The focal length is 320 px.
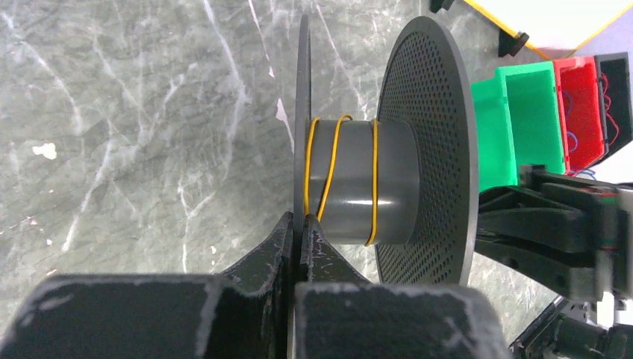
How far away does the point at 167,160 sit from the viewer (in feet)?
0.83

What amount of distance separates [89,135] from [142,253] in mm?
94

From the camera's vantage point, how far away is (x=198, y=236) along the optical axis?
266 mm

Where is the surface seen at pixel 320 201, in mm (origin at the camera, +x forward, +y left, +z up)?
(172, -3, -11)

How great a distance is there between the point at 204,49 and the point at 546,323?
640mm

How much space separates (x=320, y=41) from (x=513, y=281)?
452 millimetres

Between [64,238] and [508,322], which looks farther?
[508,322]

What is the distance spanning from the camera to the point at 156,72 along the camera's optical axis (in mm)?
249

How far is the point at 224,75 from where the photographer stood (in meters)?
0.28

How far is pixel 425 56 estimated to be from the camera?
0.16m

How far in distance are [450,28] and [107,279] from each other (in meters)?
0.48

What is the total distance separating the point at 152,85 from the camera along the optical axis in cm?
24.8

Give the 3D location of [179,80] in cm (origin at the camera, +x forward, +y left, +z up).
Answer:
(25.8, 11.0, 8.1)

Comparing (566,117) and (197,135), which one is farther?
(566,117)

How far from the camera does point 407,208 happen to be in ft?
0.56

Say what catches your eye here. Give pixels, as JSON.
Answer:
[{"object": "yellow cable", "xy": [331, 173]}]

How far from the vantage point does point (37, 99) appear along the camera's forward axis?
0.21 metres

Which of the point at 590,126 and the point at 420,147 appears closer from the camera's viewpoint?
the point at 420,147
